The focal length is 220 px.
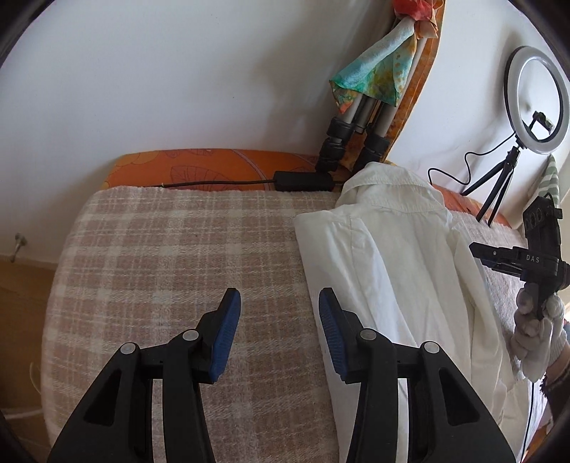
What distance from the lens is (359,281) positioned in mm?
140

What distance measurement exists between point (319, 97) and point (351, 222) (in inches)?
6.74

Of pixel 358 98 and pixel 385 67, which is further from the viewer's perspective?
pixel 358 98

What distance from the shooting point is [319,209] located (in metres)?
0.200

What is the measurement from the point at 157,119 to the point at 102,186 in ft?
0.355

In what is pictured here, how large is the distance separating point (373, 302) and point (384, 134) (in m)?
0.184

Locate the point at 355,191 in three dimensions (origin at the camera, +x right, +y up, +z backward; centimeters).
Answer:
(7.3, 4.3, -20.0)

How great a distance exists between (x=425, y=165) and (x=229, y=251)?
38.9 cm

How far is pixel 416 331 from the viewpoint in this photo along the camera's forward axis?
0.458ft

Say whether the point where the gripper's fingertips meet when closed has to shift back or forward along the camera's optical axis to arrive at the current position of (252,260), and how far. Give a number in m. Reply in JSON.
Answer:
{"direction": "forward", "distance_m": 0.022}

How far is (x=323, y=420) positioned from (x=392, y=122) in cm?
29.1

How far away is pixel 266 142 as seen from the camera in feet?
0.887

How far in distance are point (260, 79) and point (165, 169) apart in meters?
0.147

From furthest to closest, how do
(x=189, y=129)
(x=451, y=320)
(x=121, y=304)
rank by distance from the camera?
(x=189, y=129), (x=451, y=320), (x=121, y=304)

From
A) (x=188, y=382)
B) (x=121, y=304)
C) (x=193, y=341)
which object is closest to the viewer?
(x=188, y=382)

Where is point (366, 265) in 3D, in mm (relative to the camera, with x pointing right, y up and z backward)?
(60, -21, -146)

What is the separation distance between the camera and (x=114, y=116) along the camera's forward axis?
0.191m

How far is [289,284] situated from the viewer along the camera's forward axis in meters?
0.147

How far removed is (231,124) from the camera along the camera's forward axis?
0.244 m

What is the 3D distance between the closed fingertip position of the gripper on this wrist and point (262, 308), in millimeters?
16

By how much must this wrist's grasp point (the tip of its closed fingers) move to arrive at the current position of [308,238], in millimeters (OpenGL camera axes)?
(21, 33, -30)

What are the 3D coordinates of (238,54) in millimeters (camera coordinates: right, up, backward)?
(-46, 197, -173)

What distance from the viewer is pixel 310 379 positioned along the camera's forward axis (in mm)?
108

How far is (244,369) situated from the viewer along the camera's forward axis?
106mm

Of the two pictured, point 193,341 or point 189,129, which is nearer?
point 193,341

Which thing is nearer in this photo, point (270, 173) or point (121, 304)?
point (121, 304)

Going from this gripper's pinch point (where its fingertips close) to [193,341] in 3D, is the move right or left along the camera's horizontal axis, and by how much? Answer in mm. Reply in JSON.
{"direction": "left", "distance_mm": 36}
